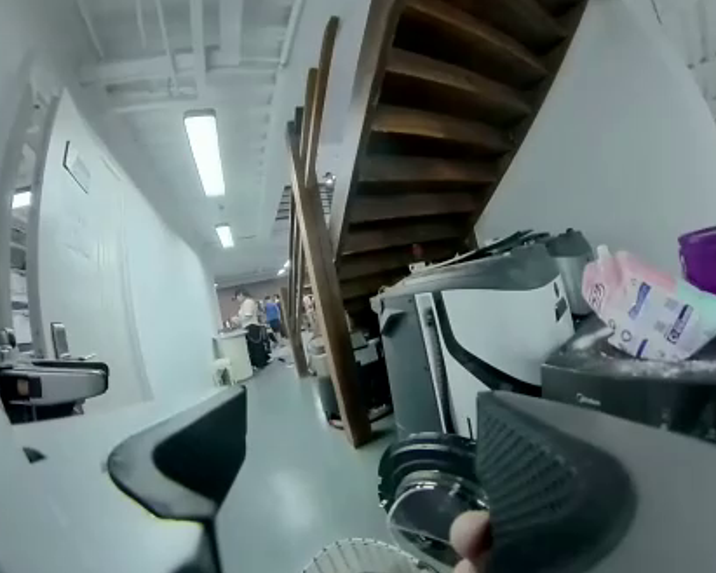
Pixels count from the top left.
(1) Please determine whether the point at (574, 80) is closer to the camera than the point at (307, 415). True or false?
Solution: true
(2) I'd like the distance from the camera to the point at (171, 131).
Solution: 1.66 m
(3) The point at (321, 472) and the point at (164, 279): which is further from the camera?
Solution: the point at (164, 279)
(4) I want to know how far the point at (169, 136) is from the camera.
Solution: 1.71 m
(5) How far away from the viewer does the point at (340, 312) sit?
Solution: 1.69 m
